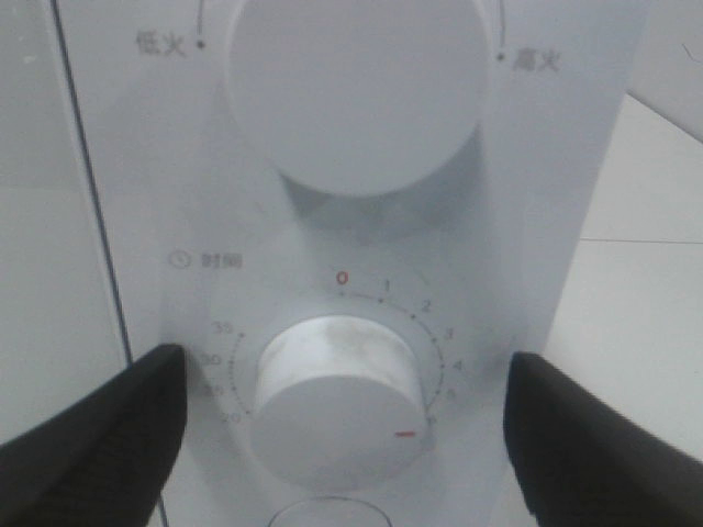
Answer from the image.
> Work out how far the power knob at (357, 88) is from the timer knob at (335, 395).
~5.8 centimetres.
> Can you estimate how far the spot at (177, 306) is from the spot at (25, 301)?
~2.8 centimetres.
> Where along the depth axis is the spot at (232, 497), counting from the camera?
~13.9 centimetres.
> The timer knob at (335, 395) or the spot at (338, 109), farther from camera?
The timer knob at (335, 395).
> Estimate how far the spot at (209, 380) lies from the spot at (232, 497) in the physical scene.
~4.0 centimetres.
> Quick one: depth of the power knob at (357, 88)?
~7.5 centimetres.
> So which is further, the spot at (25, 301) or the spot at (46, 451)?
The spot at (25, 301).
